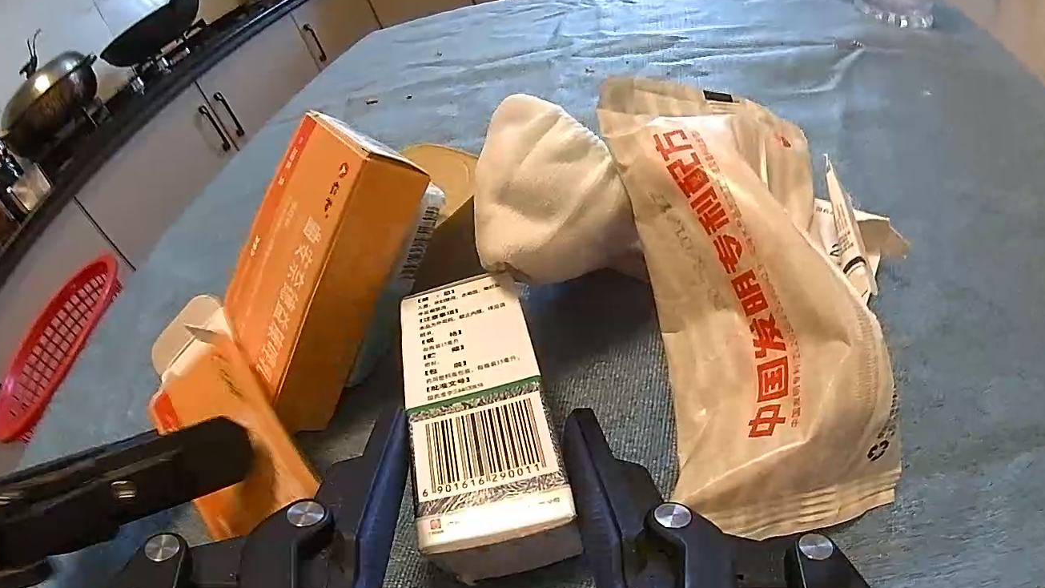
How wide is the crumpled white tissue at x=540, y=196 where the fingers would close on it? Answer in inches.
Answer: 1.6
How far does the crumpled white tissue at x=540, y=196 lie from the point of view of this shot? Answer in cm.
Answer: 12.9
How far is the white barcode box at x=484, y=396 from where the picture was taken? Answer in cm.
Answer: 11.4
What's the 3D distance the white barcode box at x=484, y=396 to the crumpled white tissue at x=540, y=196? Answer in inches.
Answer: 2.1
